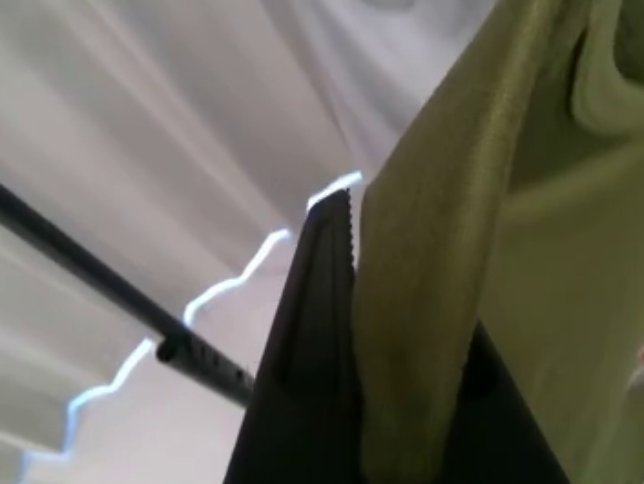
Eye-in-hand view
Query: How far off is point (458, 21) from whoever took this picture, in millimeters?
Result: 587 mm.
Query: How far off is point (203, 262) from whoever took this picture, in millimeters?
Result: 1457 mm.
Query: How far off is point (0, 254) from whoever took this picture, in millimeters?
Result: 1115 mm.
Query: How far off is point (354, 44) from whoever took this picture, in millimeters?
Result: 605 mm.
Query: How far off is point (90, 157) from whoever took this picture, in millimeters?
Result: 1129 mm.
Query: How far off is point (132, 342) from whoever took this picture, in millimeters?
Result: 1467 mm.
